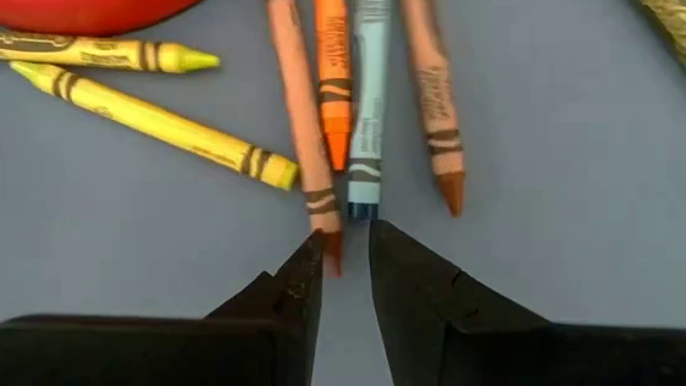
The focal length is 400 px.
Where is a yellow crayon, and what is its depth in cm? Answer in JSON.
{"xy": [248, 159], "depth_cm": 10.9}
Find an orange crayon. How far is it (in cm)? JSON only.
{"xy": [335, 87], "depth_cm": 10.8}
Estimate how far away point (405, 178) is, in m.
0.111
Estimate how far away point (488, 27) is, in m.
0.111
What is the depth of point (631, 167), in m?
0.107
